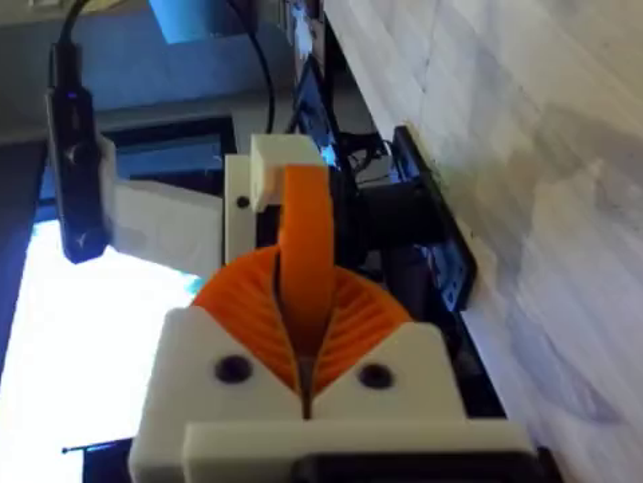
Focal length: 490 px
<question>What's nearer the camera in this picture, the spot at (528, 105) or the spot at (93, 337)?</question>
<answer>the spot at (528, 105)</answer>
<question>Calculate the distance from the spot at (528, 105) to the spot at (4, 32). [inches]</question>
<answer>about 169.6 in</answer>
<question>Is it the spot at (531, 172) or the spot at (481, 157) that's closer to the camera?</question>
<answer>the spot at (531, 172)</answer>
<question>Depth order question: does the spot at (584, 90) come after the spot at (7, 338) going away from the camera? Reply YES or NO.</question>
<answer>NO</answer>
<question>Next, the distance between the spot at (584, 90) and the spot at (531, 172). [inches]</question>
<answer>about 2.7 in</answer>
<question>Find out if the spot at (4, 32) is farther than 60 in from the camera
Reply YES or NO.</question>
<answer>YES</answer>
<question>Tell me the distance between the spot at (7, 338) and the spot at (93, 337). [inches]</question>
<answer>about 24.4 in</answer>
